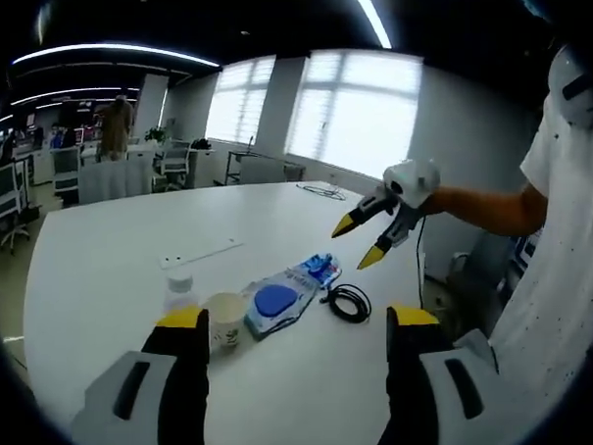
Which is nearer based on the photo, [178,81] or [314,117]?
[314,117]

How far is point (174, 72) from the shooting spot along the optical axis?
356.0 cm

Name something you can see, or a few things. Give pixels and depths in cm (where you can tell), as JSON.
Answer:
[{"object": "paper cup", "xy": [225, 317], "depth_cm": 27.5}, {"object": "small blue packet", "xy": [320, 268], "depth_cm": 56.2}, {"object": "clear water bottle", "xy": [179, 290]}, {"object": "white power strip", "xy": [199, 253], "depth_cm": 53.5}, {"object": "blue lid", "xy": [275, 302], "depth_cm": 42.3}, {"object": "coiled black cable", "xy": [349, 302]}]

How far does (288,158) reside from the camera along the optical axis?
299.5 centimetres

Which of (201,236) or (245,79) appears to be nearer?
(201,236)

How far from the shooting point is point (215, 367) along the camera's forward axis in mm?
253

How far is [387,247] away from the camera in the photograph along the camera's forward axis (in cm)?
30.3

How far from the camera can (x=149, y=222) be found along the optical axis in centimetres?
60.8

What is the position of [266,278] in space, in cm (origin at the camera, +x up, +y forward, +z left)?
(-13.7, 48.7, 7.4)

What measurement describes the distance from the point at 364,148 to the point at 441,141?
995mm

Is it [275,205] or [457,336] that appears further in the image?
[457,336]

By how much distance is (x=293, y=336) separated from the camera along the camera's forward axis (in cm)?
35.6

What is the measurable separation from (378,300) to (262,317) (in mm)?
321

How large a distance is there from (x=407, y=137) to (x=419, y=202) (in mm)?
2312

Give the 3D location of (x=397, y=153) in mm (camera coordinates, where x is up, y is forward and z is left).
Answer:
(819, 2151, -1201)

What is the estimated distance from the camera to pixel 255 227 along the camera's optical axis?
2.556 ft

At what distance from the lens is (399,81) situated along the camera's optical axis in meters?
1.890

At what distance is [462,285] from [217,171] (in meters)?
3.872
